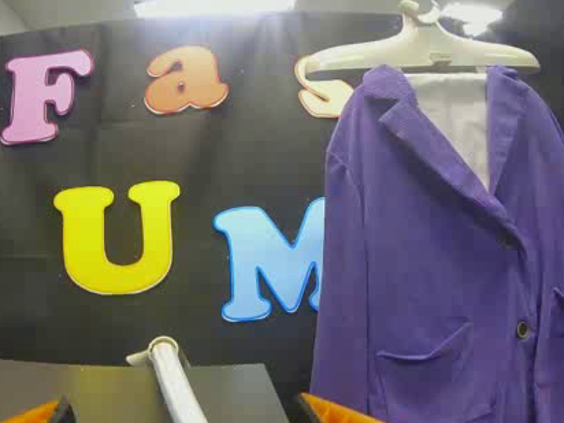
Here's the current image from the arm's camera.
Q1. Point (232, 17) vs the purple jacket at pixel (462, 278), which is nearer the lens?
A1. The purple jacket at pixel (462, 278)

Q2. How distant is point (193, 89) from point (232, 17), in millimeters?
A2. 330 mm

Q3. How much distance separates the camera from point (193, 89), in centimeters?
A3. 115.5 cm

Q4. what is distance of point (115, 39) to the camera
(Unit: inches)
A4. 45.4 in

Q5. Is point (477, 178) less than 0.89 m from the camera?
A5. Yes

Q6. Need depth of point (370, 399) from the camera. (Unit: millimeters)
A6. 464 mm

